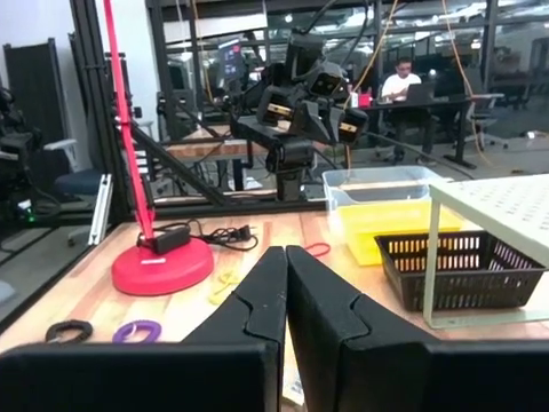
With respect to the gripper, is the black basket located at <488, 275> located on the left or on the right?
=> Right
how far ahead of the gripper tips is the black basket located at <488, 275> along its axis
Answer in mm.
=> About 239 millimetres
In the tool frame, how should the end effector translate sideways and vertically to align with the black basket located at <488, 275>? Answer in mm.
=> 232 millimetres right and 149 millimetres down
